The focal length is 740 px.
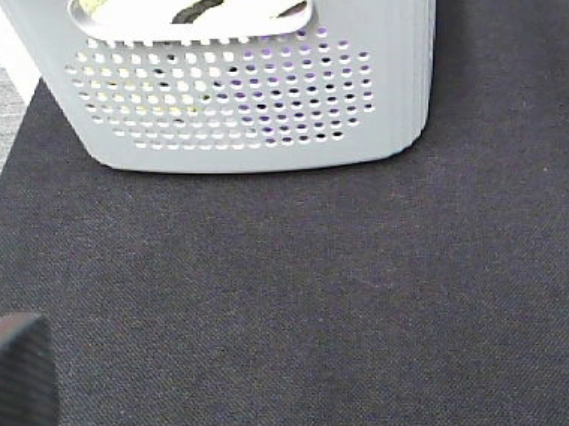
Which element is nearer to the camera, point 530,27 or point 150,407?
point 150,407

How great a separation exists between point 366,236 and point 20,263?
0.202 metres

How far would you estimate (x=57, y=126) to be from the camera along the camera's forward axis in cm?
52.2

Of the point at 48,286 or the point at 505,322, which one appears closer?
the point at 505,322

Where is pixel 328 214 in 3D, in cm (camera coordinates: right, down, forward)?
(2.6, 0.1, 43.7)

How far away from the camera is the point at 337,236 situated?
1.398ft

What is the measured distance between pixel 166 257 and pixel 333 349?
11.5 cm

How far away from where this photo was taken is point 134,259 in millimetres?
441

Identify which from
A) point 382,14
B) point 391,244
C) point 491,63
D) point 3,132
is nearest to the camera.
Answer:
point 382,14

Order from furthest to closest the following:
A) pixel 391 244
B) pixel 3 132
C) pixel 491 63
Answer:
pixel 3 132 → pixel 491 63 → pixel 391 244

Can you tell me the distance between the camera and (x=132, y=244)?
0.447m

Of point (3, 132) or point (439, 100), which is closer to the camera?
point (439, 100)

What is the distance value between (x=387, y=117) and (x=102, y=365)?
20.4 cm

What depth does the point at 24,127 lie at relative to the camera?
20.59 inches

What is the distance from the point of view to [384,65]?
0.383 m

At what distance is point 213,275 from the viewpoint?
42.4 cm

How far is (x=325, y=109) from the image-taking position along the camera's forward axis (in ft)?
1.340

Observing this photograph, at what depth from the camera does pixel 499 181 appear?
428 mm

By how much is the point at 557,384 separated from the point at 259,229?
0.184m

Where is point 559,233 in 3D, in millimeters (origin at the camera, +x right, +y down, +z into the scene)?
(152, 12, 401)

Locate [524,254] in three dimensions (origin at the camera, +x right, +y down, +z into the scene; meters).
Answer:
(0.131, 0.023, 0.397)

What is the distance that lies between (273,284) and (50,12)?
0.590ft

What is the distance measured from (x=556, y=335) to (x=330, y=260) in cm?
12.6
